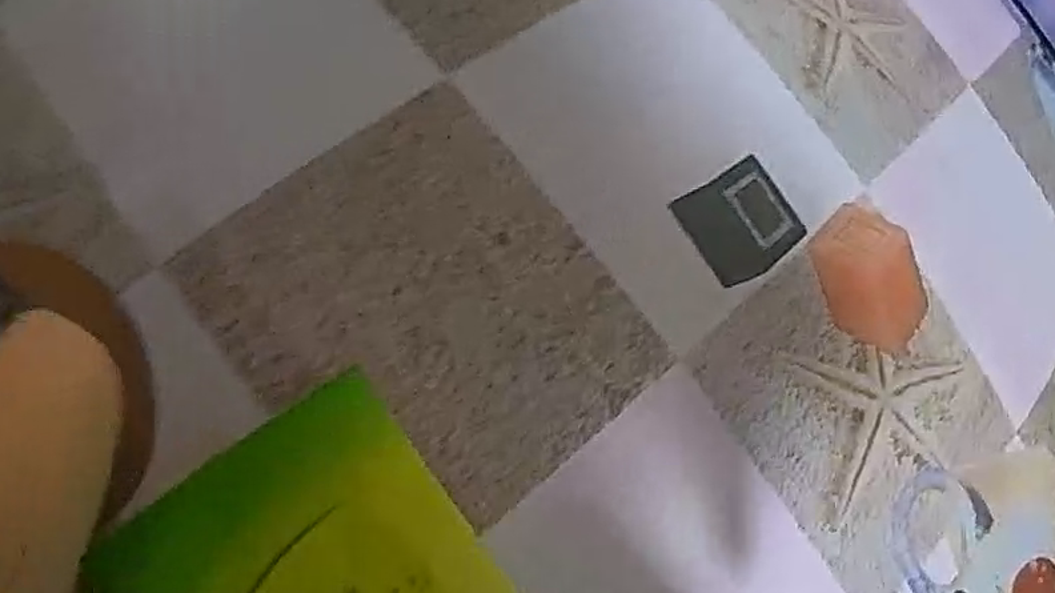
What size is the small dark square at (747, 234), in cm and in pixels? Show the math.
Physical size ≈ 2.0 cm
Edges: (711, 182), (771, 267)
Size in the image = sqrt((771 - 711)^2 + (267 - 182)^2) = 104 px
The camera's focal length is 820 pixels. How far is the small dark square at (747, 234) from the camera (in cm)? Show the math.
Depth = focal length * physical size / size in the image = 820 * 2.0 / 104 = 15.8 cm
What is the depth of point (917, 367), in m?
0.15
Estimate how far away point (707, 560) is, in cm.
13.8
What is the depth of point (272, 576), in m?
0.10
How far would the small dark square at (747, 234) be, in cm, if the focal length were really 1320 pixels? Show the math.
Depth = focal length * physical size / size in the image = 1320 * 2.0 / 104 = 25.4 cm
